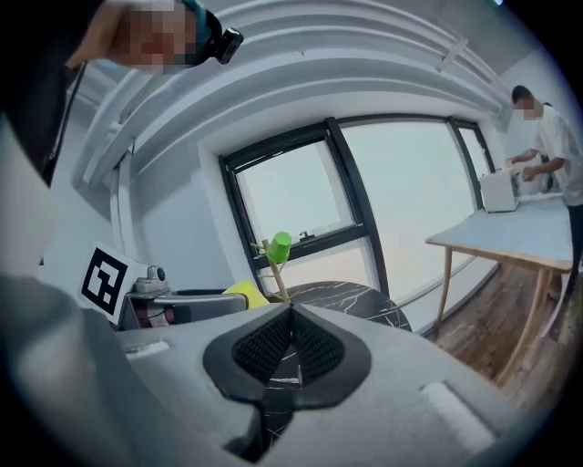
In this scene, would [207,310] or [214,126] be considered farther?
[214,126]

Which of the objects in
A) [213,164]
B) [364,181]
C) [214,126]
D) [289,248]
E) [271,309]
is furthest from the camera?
[364,181]

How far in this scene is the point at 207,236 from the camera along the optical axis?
72.1 centimetres

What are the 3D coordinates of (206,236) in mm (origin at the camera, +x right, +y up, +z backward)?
(-498, -8, -721)

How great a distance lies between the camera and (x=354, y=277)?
40.61 inches

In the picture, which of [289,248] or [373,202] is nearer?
[289,248]

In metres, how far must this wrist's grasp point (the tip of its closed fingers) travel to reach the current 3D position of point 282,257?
0.290

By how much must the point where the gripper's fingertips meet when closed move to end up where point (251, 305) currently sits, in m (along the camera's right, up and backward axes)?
(-0.043, -0.034, -0.051)

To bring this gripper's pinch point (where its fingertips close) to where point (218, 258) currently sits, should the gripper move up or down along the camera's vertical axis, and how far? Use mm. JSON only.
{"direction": "down", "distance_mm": 80}

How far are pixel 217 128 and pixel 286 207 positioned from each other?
73.2cm

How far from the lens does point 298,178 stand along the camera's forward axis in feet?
3.342

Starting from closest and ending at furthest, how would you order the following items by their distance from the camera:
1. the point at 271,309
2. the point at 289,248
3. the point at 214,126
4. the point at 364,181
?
1. the point at 271,309
2. the point at 289,248
3. the point at 214,126
4. the point at 364,181

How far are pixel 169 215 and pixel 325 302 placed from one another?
1.077 meters

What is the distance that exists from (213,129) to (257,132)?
307 mm

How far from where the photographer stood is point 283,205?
1047mm

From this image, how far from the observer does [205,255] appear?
2.424ft

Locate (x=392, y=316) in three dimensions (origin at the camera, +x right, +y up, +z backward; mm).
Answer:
(303, -248, -326)

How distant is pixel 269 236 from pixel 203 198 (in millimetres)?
550

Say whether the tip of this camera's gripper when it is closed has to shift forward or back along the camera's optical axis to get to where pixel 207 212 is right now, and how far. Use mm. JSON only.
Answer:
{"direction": "forward", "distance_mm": 603}

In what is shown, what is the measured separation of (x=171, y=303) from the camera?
9.7cm

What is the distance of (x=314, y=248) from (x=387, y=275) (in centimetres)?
68.1

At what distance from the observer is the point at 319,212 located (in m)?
1.036

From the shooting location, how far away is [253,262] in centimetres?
99.2

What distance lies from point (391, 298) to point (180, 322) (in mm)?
1443

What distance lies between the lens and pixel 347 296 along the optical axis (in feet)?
1.737

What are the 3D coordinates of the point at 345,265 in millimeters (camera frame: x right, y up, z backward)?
(420, -241, -1027)

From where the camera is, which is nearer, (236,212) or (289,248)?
(289,248)
